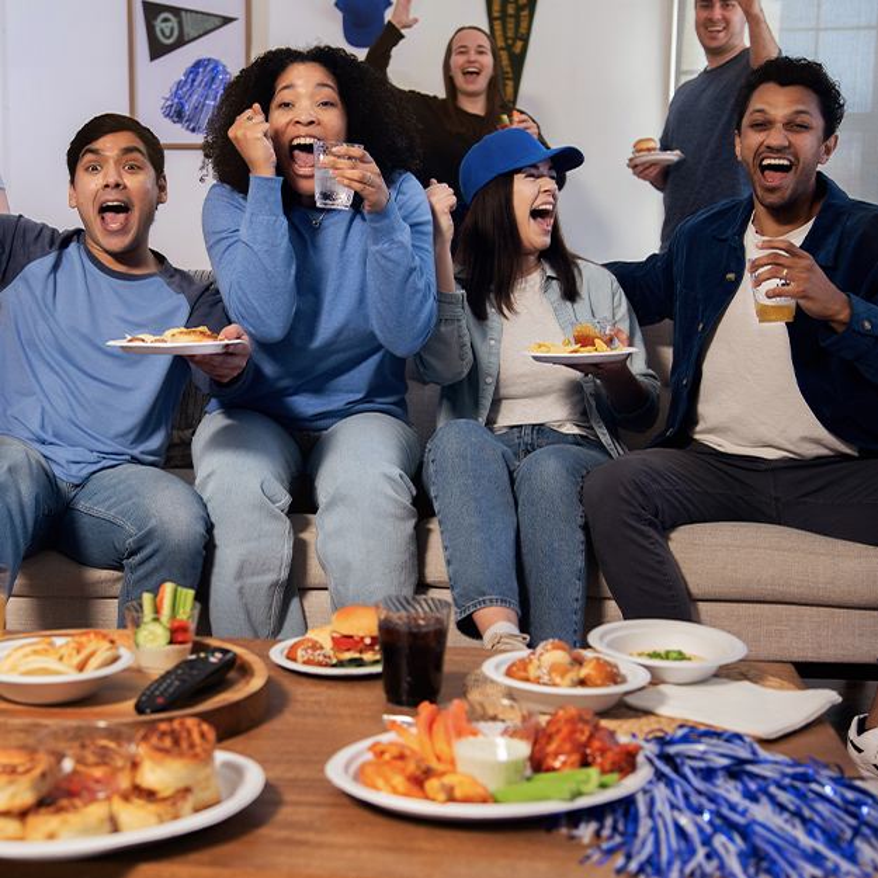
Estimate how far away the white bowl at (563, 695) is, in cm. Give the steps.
Edge pixels: (480, 666), (647, 684)
Real size ≈ 18.2 cm
Size in pixels = √((647 − 480)² + (684 − 666)²) = 168 px
Focal length ≈ 1300 px
Distance from the camera = focal length × real size ÷ size in pixels = 1300 × 18.2 ÷ 168 = 140.8 cm
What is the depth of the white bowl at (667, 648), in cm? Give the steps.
Edge pixels: (587, 640), (747, 655)
Real size ≈ 20.0 cm
Size in pixels = √((747 − 587)² + (655 − 640)²) = 161 px
Distance from the camera = focal length × real size ÷ size in pixels = 1300 × 20.0 ÷ 161 = 161.5 cm
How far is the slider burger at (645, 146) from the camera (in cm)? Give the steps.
Edge pixels: (632, 148), (658, 145)
Real size ≈ 7.2 cm
Size in pixels = √((658 − 632)² + (148 − 145)²) = 26 px
Distance from the camera = focal length × real size ÷ size in pixels = 1300 × 7.2 ÷ 26 = 360.0 cm
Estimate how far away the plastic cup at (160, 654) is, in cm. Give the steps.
Edge pixels: (126, 615), (197, 615)
Real size ≈ 8.2 cm
Size in pixels = 197 − 126 = 71 px
Distance from the camera = focal length × real size ÷ size in pixels = 1300 × 8.2 ÷ 71 = 150.1 cm
